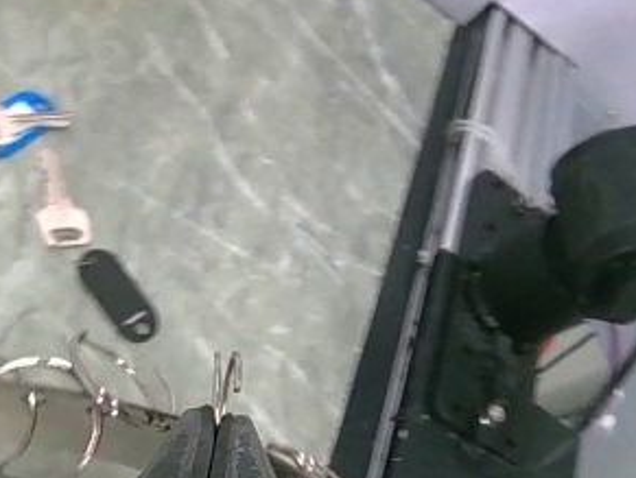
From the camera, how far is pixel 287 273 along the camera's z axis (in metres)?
0.455

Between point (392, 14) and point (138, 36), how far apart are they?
22.2cm

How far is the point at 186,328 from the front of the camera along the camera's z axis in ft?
1.317

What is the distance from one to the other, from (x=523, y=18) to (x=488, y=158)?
0.179m

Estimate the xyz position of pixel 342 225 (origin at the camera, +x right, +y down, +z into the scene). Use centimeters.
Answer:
(1.3, -0.7, 49.8)

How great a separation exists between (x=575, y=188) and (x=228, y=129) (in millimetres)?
186

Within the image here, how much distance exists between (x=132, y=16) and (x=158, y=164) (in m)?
0.096

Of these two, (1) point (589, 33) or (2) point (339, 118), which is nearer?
(2) point (339, 118)

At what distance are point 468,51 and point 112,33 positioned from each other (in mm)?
313

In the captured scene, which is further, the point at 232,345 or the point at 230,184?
the point at 230,184

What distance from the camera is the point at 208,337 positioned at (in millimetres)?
406

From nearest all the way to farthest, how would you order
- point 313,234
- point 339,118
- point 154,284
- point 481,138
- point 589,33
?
point 154,284 → point 313,234 → point 339,118 → point 481,138 → point 589,33

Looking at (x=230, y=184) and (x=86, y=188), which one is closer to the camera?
(x=86, y=188)

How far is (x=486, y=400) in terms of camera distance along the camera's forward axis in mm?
480

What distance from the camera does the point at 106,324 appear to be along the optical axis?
1.238ft

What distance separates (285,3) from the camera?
0.564 metres

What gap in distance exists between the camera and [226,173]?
0.463 metres

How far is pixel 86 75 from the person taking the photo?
0.440 metres

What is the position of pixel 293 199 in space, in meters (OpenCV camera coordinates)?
(-0.014, -0.021, 0.485)

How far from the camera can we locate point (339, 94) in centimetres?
55.3

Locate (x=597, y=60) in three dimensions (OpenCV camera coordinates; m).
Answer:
(0.228, -0.145, 0.738)

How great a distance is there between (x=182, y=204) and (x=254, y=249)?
0.045 meters

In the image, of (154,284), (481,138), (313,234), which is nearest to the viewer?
(154,284)
